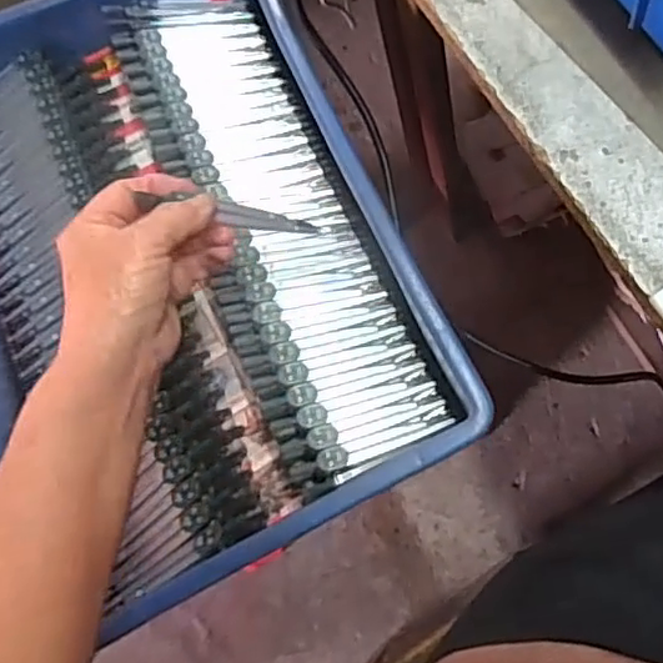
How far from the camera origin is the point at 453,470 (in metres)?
0.954

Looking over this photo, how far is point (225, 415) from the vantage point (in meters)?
0.544

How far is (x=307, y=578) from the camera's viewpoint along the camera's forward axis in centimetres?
96.3

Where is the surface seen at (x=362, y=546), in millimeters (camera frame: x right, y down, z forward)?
(56, 252, 960)

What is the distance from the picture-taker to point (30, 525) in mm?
352

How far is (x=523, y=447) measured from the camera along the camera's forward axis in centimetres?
94.3

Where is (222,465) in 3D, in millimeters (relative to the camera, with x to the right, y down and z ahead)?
(-56, 76, 498)

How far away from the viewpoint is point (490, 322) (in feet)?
3.407

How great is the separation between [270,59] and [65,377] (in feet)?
1.088

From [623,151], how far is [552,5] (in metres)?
0.102

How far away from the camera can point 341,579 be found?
95.7 centimetres

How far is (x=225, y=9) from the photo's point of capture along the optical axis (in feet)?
1.987

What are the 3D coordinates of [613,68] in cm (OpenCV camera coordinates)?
(16.0, -14.9, 37.3)

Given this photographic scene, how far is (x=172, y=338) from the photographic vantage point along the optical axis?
1.351 ft
